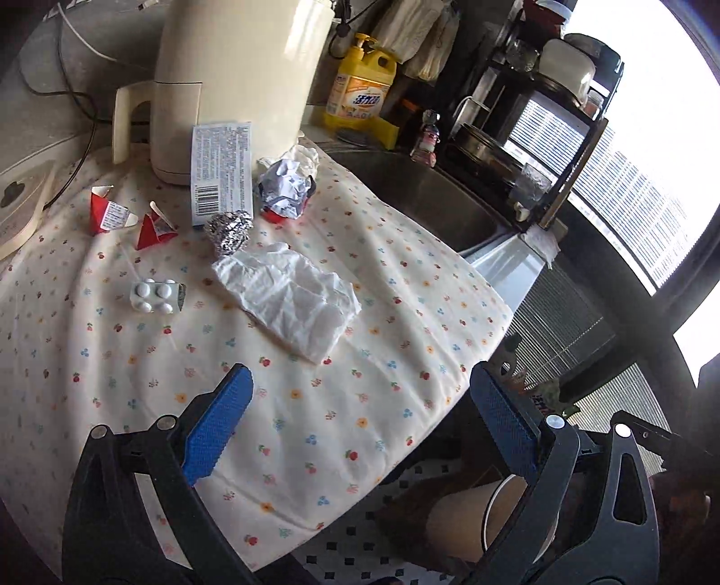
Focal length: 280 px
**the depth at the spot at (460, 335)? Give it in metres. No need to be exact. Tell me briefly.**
Roughly 0.26m.

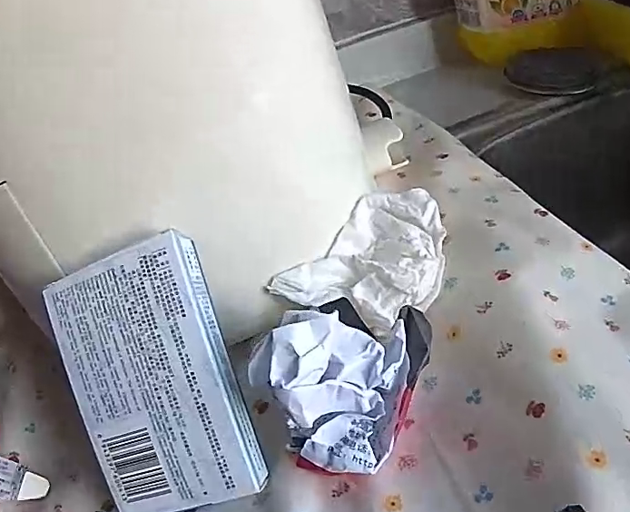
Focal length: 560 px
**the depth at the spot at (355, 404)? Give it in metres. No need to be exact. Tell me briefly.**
Roughly 0.20m.

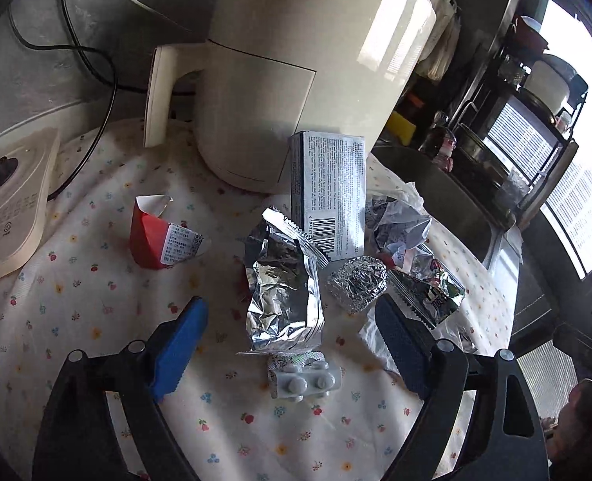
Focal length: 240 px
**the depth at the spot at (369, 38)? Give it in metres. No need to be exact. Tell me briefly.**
Roughly 0.13m.

